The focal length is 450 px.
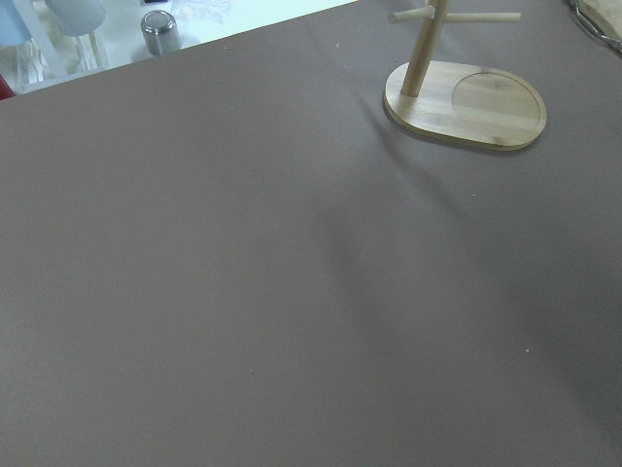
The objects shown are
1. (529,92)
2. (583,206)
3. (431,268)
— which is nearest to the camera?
(431,268)

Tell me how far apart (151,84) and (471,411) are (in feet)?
1.809

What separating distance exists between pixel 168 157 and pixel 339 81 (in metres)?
0.253

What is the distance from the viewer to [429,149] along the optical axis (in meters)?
0.578

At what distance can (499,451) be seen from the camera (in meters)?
0.422

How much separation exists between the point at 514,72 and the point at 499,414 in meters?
0.474

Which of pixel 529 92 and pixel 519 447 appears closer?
pixel 519 447

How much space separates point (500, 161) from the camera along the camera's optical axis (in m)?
0.576

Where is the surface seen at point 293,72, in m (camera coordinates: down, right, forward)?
(-0.227, -0.024, 0.627)

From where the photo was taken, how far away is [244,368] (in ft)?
1.460

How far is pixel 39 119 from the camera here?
57.0cm

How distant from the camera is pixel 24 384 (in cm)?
42.8

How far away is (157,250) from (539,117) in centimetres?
51.5

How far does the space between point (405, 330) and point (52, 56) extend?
2.173ft

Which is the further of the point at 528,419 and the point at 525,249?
the point at 525,249

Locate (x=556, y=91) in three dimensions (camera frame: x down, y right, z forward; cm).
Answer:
(-20.4, 34.5, 63.6)

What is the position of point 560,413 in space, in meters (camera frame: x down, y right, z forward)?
(0.173, 0.243, 0.441)

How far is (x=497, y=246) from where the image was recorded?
1.706ft

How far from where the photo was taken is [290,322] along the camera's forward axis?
0.468 meters

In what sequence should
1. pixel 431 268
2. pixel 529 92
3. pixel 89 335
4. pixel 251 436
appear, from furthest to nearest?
pixel 529 92, pixel 431 268, pixel 89 335, pixel 251 436

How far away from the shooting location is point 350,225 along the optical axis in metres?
0.523

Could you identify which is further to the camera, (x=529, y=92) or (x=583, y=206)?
(x=529, y=92)

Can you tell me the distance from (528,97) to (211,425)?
569 millimetres
